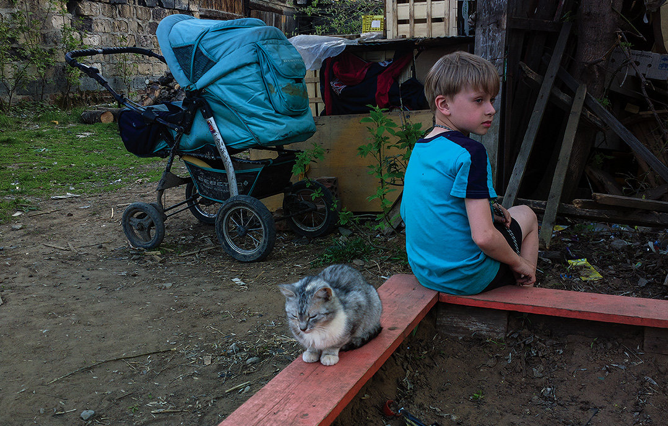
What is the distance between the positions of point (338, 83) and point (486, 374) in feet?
14.2

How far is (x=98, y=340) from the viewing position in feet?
10.9

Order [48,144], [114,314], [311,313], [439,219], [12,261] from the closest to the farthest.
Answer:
[311,313] < [439,219] < [114,314] < [12,261] < [48,144]

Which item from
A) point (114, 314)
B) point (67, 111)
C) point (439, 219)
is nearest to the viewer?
point (439, 219)

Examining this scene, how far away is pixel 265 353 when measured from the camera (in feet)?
9.95

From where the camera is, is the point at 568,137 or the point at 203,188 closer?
the point at 568,137

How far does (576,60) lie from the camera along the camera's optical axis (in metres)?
4.43

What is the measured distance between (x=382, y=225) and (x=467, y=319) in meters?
1.69

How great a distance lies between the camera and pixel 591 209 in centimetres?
386

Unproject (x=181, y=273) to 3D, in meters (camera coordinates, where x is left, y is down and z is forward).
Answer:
(1.36, 0.54, 4.54)

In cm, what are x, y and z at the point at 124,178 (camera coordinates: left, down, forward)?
(322, -53, 789)

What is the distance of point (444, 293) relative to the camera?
275cm

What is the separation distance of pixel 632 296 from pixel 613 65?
2.44 meters

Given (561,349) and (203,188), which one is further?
(203,188)

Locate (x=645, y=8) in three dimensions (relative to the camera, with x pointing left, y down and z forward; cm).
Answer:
(-300, -197, 482)

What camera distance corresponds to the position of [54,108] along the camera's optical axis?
1089 cm

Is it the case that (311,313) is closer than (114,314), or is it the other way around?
(311,313)

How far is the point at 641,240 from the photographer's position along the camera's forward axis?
14.3 ft

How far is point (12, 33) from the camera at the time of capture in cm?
1006

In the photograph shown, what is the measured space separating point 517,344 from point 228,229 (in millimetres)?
2876

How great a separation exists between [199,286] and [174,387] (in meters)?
1.52

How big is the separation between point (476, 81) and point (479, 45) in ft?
6.79

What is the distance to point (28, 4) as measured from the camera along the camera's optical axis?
34.4ft
